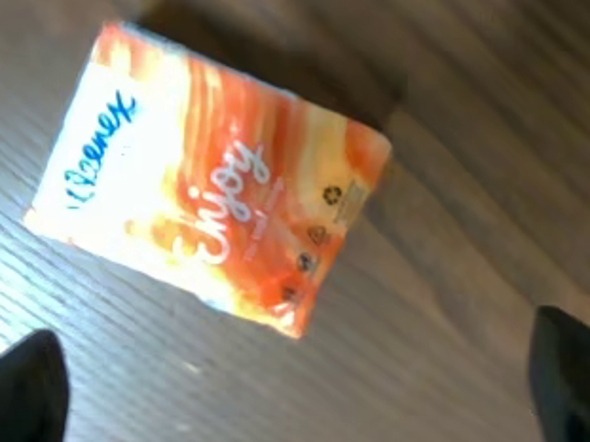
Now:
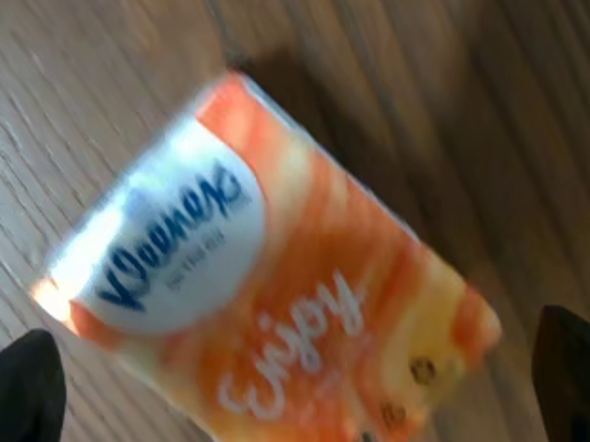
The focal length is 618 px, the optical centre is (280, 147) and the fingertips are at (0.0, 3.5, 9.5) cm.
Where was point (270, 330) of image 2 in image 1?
[199, 197]
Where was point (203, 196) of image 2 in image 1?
[112, 114]
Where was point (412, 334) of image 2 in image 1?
[315, 170]
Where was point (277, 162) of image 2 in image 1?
[158, 72]
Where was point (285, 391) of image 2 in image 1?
[228, 240]
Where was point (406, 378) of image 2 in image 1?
[322, 204]
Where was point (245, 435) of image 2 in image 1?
[209, 279]
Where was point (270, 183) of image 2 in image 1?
[156, 89]
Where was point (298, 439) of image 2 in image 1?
[250, 272]
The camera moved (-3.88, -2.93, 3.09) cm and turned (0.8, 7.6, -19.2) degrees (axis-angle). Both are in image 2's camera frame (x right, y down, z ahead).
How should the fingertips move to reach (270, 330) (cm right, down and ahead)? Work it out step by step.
Same point in image 1: (199, 197)
Lens distortion: small
Without the rotation = (199, 197) rotated by (-0.8, -7.6, 19.2) degrees = (101, 163)
Disparity in x = 101 - 270 = -169 px
Pixels from centre = 101 - 280 = -179 px
Depth = (focal length × move right - pixels from centre × move ahead) / disparity = (618 × (-3.88) - (-179) × 3.09) / (-169) = (-2397.84 - (-553.11)) / (-169) = -1844.73 / (-169) = 10.9 cm
Right of the camera = (x - centre x) × depth / focal length = (270 - 280) × 10.9 / 618 = -0.2 cm
Down from the camera = (y - centre y) × depth / focal length = (330 - 147) × 10.9 / 618 = 3.2 cm
Offset = (right, down, depth) - fingertips = (-0.2, 3.2, 10.9) - (0.0, 3.5, 9.5) = (-0.2, -0.3, 1.4) cm
Between the fingers? maybe
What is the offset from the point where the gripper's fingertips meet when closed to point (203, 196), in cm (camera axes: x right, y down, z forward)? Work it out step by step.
Same point in image 1: (112, 114)
Lens distortion: small
Without the rotation = (112, 114) rotated by (-0.8, -7.6, 19.2) degrees = (42, 51)
Disparity in x = 42 - 203 = -161 px
Pixels from centre = 42 - 280 = -238 px
Depth = (focal length × move right - pixels from centre × move ahead) / disparity = (618 × (-3.88) - (-238) × 3.09) / (-161) = (-2397.84 - (-735.42)) / (-161) = -1662.42 / (-161) = 10.3 cm
Right of the camera = (x - centre x) × depth / focal length = (203 - 280) × 10.3 / 618 = -1.3 cm
Down from the camera = (y - centre y) × depth / focal length = (196 - 147) × 10.3 / 618 = 0.8 cm
Offset = (right, down, depth) - fingertips = (-1.3, 0.8, 10.3) - (0.0, 3.5, 9.5) = (-1.3, -2.7, 0.8) cm
Between the fingers? no
